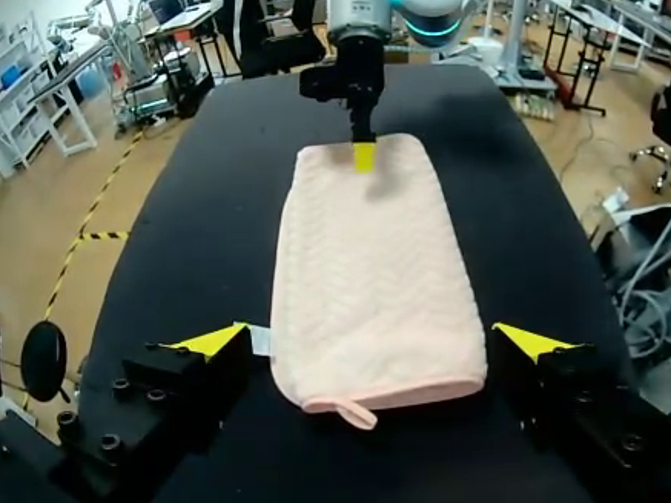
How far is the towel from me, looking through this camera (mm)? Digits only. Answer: 329
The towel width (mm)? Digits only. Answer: 203
